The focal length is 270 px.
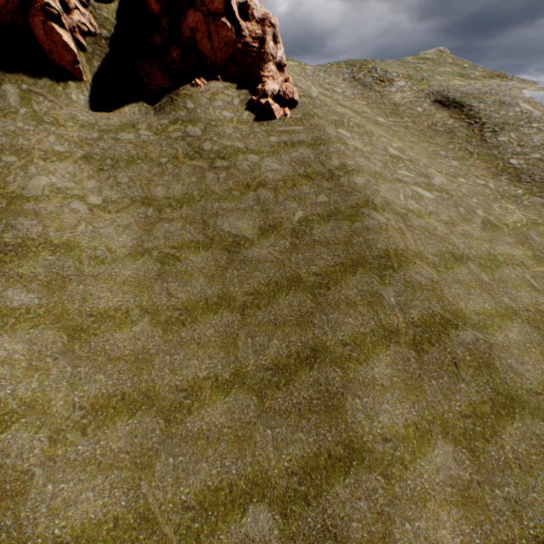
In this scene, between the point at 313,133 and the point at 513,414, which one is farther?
the point at 313,133

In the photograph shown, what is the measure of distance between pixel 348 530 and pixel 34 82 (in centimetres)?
2596

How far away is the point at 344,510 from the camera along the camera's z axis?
24.3 feet

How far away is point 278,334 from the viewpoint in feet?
34.4

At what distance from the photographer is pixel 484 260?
45.9 feet

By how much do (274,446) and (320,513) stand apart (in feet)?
6.57

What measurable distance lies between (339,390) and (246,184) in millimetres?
11180

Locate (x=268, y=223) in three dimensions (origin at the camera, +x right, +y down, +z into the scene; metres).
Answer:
(-0.19, -2.39, 13.53)

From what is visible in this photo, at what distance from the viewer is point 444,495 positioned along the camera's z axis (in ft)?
25.3

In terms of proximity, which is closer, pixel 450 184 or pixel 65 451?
pixel 65 451

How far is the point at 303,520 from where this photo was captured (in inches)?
290

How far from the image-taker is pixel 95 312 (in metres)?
10.2

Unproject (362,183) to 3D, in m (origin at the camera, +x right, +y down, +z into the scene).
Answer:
(5.01, -4.92, 15.06)

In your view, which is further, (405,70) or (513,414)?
(405,70)

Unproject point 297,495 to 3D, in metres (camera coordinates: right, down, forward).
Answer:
(0.73, 6.32, 7.67)

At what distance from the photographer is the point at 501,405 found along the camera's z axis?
30.3ft

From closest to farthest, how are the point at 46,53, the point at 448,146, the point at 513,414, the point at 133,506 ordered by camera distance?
the point at 133,506 → the point at 513,414 → the point at 46,53 → the point at 448,146

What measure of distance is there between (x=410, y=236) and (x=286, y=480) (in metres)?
11.4

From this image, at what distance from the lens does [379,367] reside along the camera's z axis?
977 centimetres

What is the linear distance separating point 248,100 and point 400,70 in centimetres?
3438

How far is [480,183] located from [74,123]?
28.4 m

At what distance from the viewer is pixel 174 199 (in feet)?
46.7

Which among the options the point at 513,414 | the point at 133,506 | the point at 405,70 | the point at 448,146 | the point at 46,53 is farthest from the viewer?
the point at 405,70
